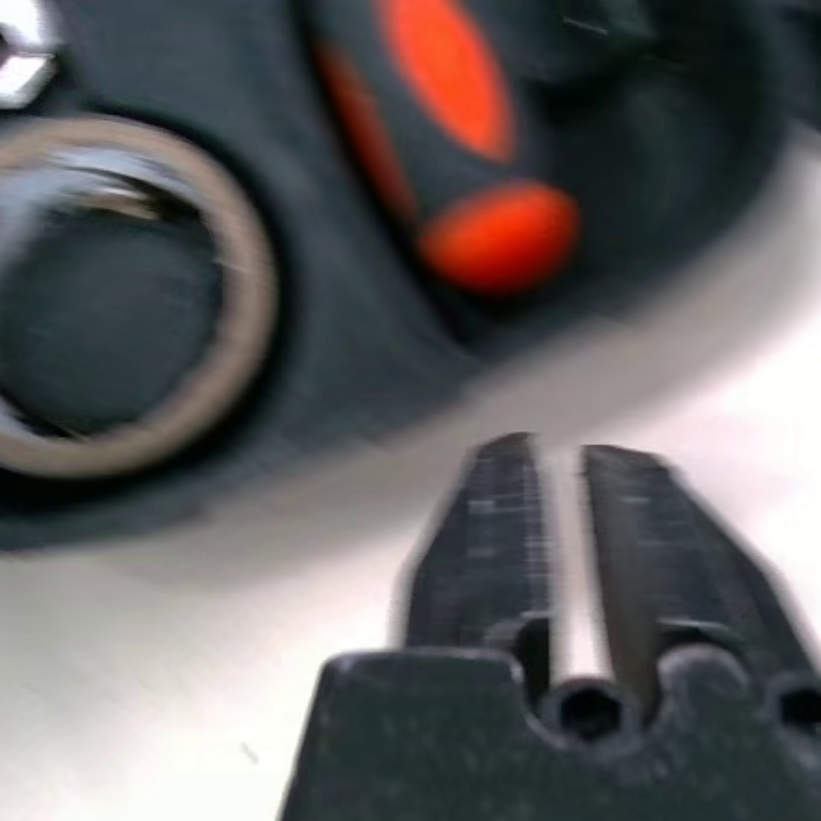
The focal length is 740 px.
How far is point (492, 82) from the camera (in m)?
0.110
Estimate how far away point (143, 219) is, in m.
0.110
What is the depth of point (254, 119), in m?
0.112
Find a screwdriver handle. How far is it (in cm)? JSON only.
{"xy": [442, 128], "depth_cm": 10.8}
